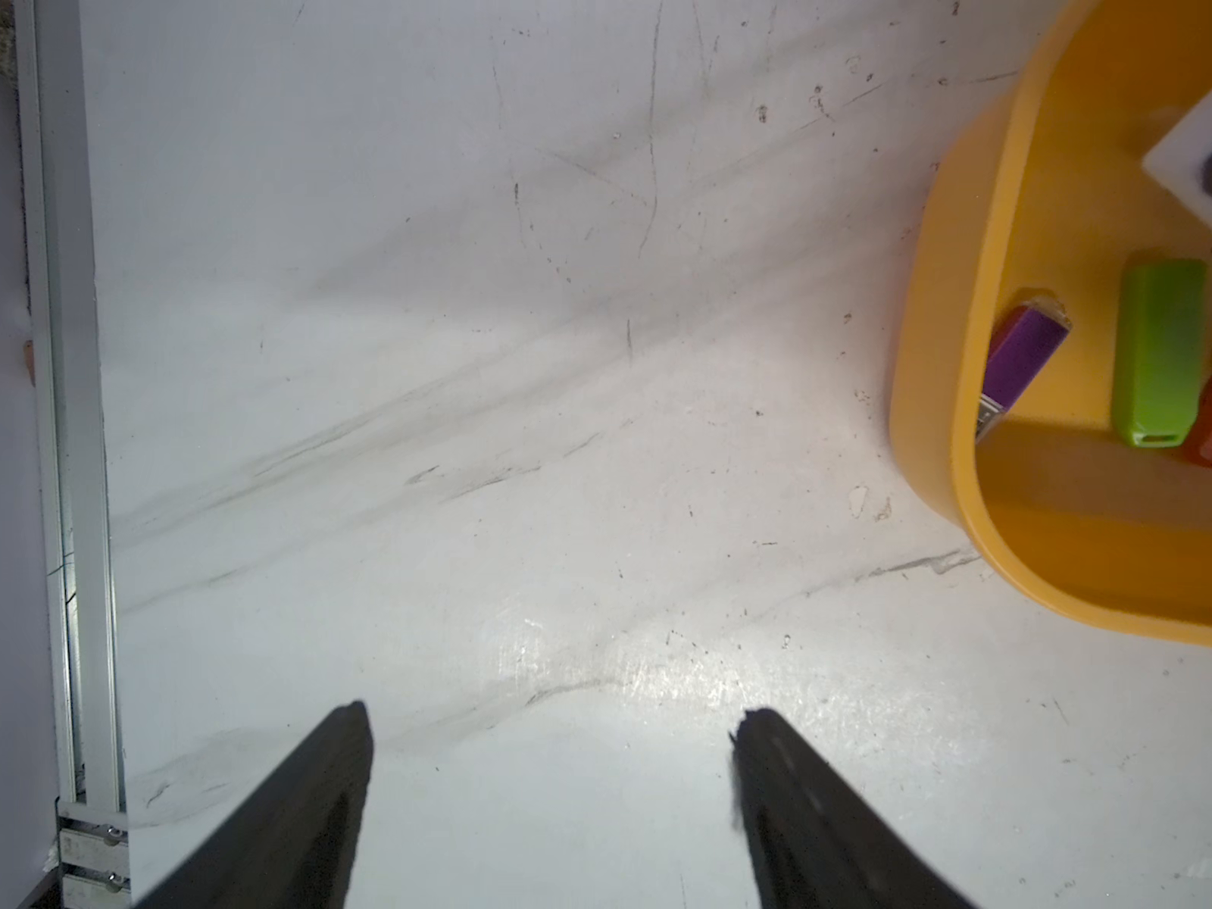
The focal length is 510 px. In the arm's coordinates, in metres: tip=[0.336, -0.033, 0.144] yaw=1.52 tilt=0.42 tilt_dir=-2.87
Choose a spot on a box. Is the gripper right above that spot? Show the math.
Box: at (946, 441)
Where the gripper would land: (604, 551)
Gap right in the image ≈ 0.097 m
Gap up in the image ≈ 0.048 m
Image right, in the arm's axes = (cos(yaw), sin(yaw)) = (cos(1.52), sin(1.52)) = (0.051, 0.999)
Image up, in the arm's axes = (-sin(yaw), cos(yaw)) = (-0.999, 0.051)
Move = gap right × image right + gap up × image up = 0.097 × (0.051, 0.999) + 0.048 × (-0.999, 0.051) = (-0.043, 0.099) m
Goal = tip + move = (0.336, -0.033) + (-0.043, 0.099) = (0.293, 0.066) m
Distance to move = √((-0.043)² + 0.099²) = 0.108 m
Lined up (within 0.02 m)? 0.108 ≥ 0.02, so no
